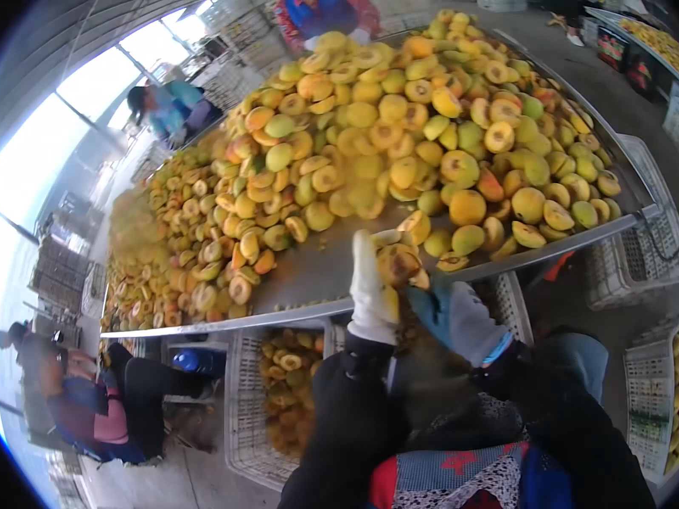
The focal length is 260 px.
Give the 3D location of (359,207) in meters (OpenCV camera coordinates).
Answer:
(0.039, -0.095, 0.519)

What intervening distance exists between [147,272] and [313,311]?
2.577ft

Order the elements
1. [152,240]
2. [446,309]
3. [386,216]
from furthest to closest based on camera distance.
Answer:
[152,240] → [386,216] → [446,309]

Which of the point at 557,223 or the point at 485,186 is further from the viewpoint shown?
the point at 485,186

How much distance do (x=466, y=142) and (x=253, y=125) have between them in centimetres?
42.7

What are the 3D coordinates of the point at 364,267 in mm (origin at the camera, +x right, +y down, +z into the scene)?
(29, 15, 309)

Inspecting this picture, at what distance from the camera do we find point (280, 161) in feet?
1.666

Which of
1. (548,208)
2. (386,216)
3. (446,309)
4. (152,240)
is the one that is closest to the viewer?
(446,309)

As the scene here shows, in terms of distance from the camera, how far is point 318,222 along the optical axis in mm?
570

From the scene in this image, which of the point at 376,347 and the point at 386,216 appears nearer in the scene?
the point at 376,347

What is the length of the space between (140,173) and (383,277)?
2.178 metres

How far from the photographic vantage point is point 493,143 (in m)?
0.379

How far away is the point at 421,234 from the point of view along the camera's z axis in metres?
0.422

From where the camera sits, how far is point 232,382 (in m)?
0.695

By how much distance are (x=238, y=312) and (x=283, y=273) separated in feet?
0.480

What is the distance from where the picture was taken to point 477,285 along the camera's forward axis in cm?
72.7

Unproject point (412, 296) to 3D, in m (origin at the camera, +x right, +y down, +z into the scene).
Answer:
(0.093, 0.054, 0.321)

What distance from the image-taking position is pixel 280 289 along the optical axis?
0.579 metres

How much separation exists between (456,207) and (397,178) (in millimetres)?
123

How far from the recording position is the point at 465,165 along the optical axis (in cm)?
37.6

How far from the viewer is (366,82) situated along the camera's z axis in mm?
417

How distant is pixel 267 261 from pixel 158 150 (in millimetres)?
1869

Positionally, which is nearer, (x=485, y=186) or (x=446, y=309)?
(x=446, y=309)
